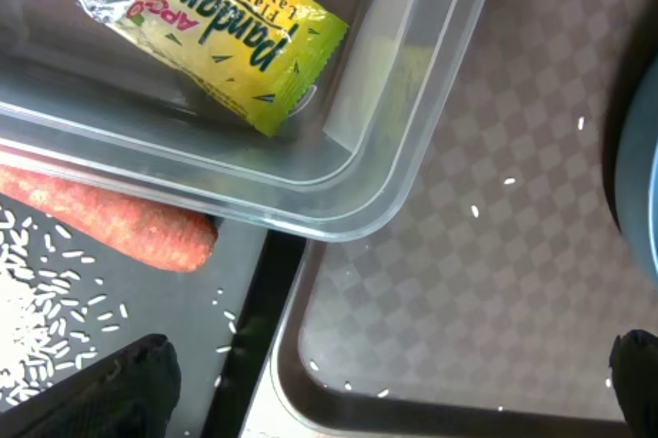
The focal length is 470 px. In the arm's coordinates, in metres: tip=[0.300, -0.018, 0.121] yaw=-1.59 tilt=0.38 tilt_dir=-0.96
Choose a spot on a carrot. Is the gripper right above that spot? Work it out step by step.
Carrot: at (157, 233)
Spot straight below the gripper: (303, 203)
Error right in the picture ~ -0.058 m
Error up in the picture ~ 0.000 m
Picture right, in the arm's axes = (cos(yaw), sin(yaw)) = (cos(-1.59), sin(-1.59)) = (-0.019, -1.000)
Picture up, in the arm's axes = (-sin(yaw), cos(yaw)) = (1.000, -0.019)
Move = error right * picture right + error up * picture up = -0.058 * (-0.019, -1.000) + 0.000 * (1.000, -0.019) = (0.001, 0.058) m
Target = tip + move = (0.300, -0.018) + (0.001, 0.058) = (0.301, 0.040) m
Length of the move = sqrt(0.001**2 + 0.058**2) = 0.058 m
Lined up (within 0.02 m)? 0.058 >= 0.02, so no
